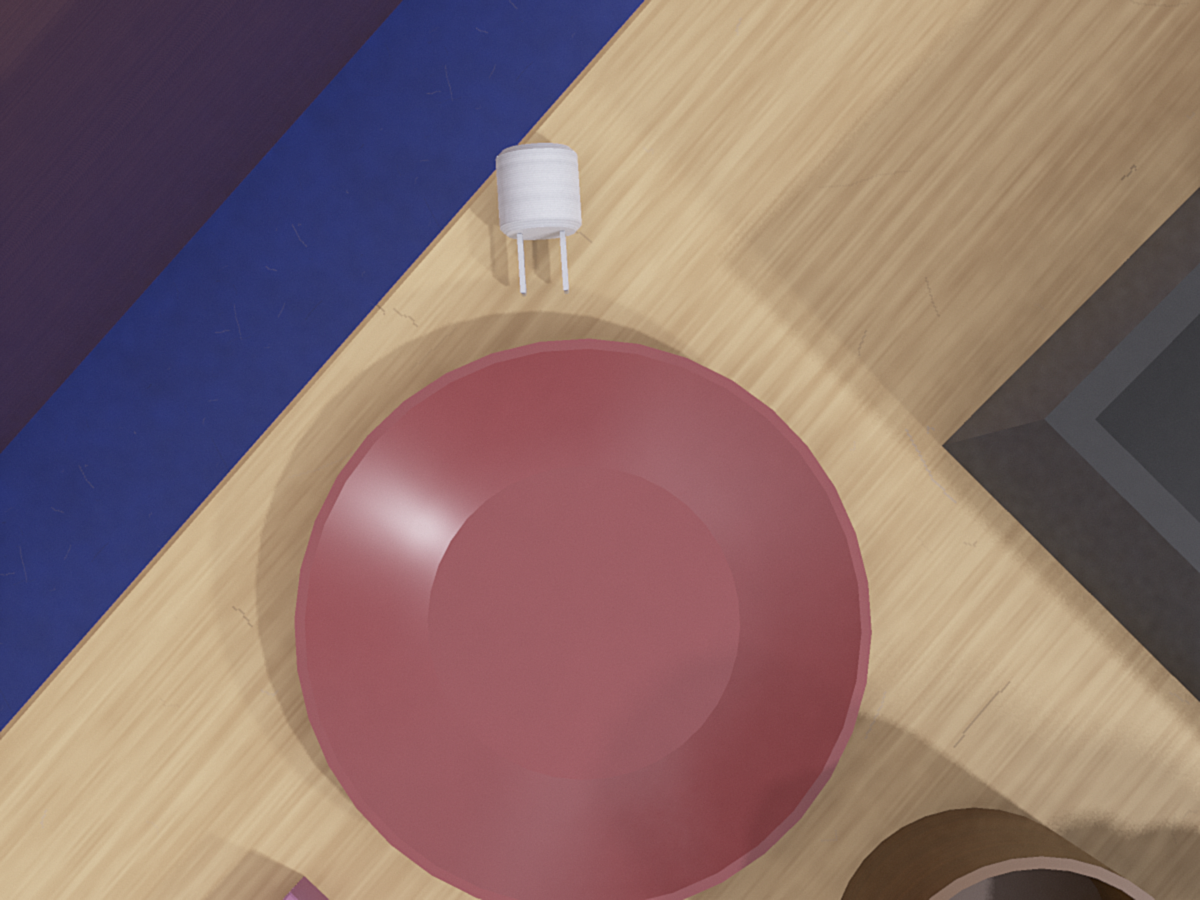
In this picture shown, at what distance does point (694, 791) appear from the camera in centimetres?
50.1

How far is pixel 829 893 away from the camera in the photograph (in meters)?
0.510

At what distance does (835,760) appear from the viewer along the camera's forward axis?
0.487m

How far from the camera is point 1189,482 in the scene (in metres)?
0.513

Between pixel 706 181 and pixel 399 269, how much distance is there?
2.908 feet

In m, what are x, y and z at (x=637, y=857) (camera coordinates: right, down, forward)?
(0.011, 0.118, 0.494)

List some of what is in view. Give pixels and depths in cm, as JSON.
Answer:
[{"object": "plug", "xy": [538, 197], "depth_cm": 49.5}]

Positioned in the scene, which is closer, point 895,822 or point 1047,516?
point 1047,516

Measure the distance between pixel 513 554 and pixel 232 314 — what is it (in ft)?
3.026

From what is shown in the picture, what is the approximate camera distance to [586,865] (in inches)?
19.42

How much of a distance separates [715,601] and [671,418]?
0.057 m

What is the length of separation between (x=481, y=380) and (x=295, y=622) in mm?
88

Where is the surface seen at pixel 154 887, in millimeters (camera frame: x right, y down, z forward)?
(-134, 131, 510)

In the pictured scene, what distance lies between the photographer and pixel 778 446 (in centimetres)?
49.4

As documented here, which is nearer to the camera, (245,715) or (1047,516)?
(1047,516)

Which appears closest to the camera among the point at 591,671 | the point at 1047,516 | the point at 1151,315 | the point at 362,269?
the point at 1151,315

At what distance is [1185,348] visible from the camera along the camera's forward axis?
1.690ft

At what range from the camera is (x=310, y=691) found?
1.602 ft
